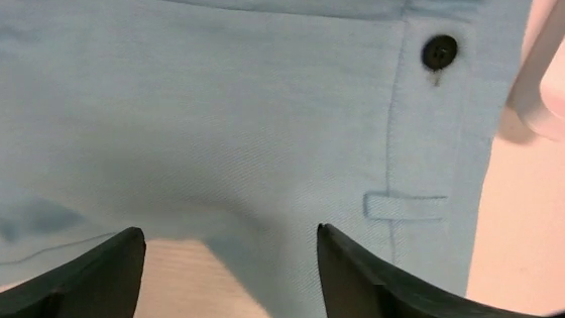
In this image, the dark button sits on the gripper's right.
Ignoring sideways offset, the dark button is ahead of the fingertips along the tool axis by 11.5 cm.
